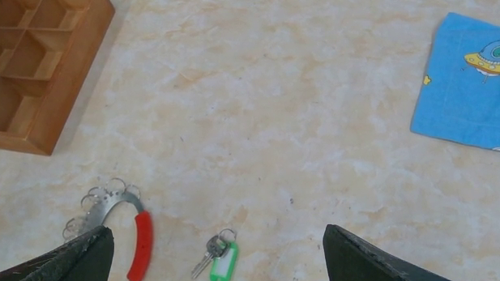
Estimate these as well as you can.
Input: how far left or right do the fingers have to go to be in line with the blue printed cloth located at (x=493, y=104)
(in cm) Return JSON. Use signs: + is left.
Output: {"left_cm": -29.0}
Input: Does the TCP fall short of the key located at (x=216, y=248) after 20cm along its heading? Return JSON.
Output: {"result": false}
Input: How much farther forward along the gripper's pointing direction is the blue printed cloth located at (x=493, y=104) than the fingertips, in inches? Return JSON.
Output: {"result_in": 8.8}
